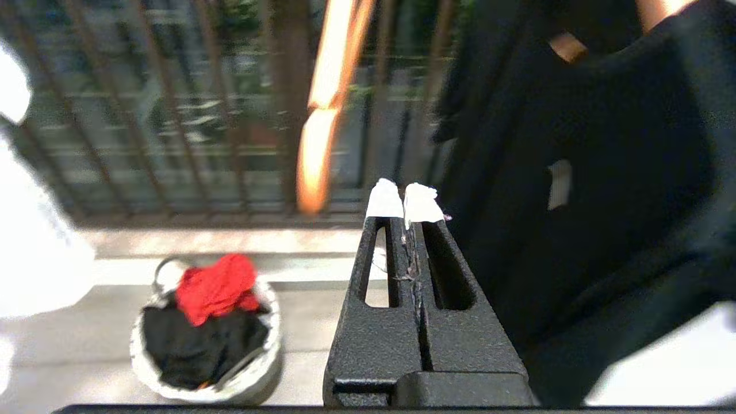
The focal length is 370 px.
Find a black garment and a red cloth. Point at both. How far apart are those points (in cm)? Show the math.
Black garment: pixel (195, 352), depth ≈ 94.5 cm
Red cloth: pixel (213, 291), depth ≈ 101.4 cm
Difference across the image ≈ 14.4 cm
Depth difference = 101.4 - 94.5 = 6.9 cm
Total distance = sqrt(difference across the image^2 + depth difference^2) = sqrt(14.4^2 + 6.9^2) = 16.0 cm
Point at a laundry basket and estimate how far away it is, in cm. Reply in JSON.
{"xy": [249, 381], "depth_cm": 93.7}
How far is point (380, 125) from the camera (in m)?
1.04
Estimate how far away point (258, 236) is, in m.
1.28
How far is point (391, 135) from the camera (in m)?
1.06
